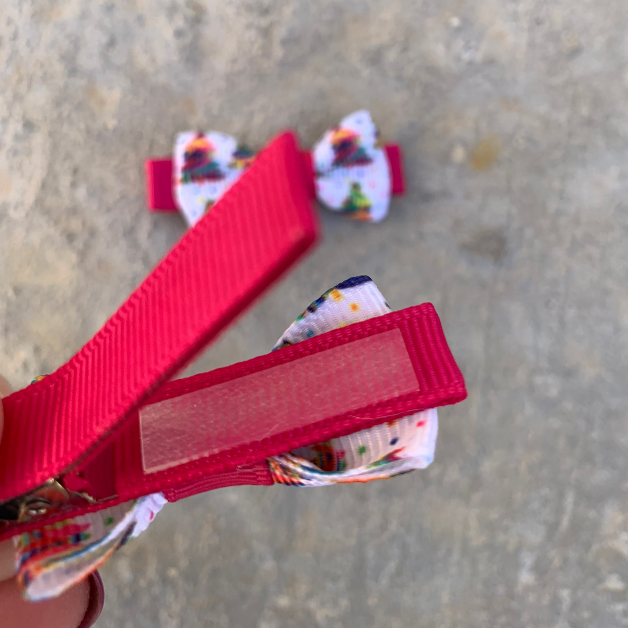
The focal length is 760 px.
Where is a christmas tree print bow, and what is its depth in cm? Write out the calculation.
Position in the image: (296, 467)
Opposite edges: (20, 583), (434, 410)
Apparent size = √((434 − 20)² + (583 − 410)²) = 449 px
Real size ≈ 4.3 cm
Depth = focal length × real size / apparent size = 760 × 4.3 / 449 = 7.3 cm
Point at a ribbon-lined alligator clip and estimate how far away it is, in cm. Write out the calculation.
Position in the image: (323, 167)
Opposite edges: (147, 175), (402, 167)
Apparent size = √((402 − 147)² + (175 − 167)²) = 255 px
Real size ≈ 4.6 cm
Depth = focal length × real size / apparent size = 760 × 4.6 / 255 = 13.7 cm
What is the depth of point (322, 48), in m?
0.147
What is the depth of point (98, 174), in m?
0.141
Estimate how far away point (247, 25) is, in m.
0.147
